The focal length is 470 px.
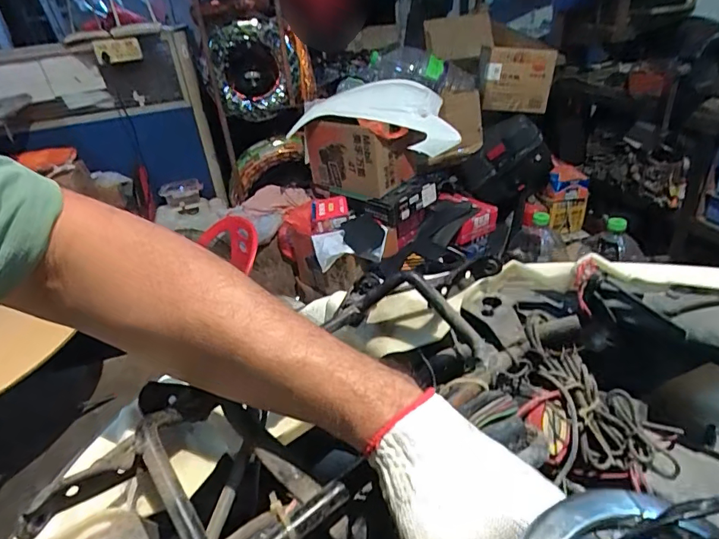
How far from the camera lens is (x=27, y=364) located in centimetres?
115.9

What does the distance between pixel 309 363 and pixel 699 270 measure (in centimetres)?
30.9

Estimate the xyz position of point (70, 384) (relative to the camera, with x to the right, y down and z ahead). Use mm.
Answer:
(-1217, 487, 1974)

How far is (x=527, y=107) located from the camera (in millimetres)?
2251

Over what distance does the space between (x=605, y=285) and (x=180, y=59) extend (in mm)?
2425

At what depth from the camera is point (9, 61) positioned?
7.252ft

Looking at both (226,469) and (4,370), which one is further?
(4,370)

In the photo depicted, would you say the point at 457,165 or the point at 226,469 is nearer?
the point at 226,469

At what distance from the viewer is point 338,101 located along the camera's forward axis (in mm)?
1827

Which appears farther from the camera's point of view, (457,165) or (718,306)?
(457,165)

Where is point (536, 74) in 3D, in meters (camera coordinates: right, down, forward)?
(0.807, -0.891, 2.141)

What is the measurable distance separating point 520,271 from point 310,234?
1.494 m

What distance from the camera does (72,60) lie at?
221.4 cm

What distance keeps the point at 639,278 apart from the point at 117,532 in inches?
15.64

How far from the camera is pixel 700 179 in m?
1.840

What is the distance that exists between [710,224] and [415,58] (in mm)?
1582

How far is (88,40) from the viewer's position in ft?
7.262

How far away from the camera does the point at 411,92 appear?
6.223 feet

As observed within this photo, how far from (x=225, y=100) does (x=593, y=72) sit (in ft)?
6.336

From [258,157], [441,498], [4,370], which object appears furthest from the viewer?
[258,157]

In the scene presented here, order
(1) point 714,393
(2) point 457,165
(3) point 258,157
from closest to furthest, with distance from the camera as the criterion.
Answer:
(1) point 714,393 < (2) point 457,165 < (3) point 258,157

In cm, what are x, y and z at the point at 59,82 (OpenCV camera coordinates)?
(-142.8, -88.9, 222.9)

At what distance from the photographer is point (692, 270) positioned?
1.183ft
